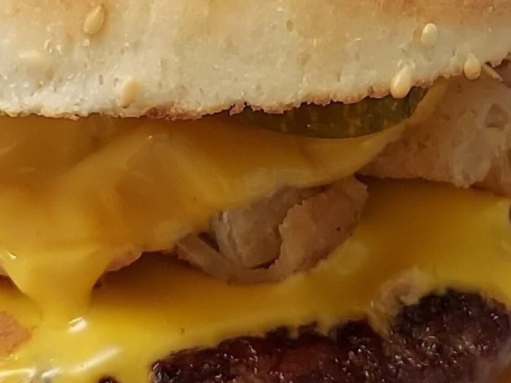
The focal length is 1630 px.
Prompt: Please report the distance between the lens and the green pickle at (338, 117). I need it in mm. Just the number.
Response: 188

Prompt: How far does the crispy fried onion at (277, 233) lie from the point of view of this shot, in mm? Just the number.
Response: 198

